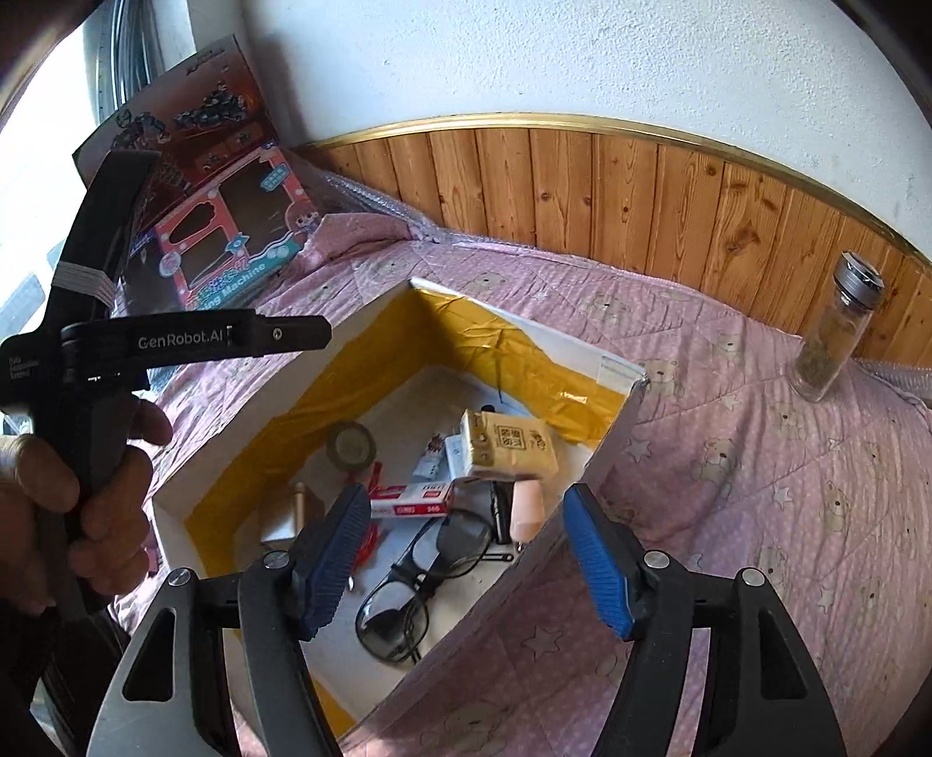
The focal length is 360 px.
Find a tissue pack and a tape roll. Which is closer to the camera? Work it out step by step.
Tissue pack: at (513, 444), depth ≈ 27.4 cm
Tape roll: at (350, 444), depth ≈ 33.3 cm
Depths: 27.4 < 33.3
Closer: tissue pack
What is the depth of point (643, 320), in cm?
41.3
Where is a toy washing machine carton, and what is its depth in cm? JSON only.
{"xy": [232, 255], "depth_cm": 54.5}
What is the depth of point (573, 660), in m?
0.20
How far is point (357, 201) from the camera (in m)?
0.61
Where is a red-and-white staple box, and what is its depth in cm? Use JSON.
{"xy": [409, 501], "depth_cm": 26.8}
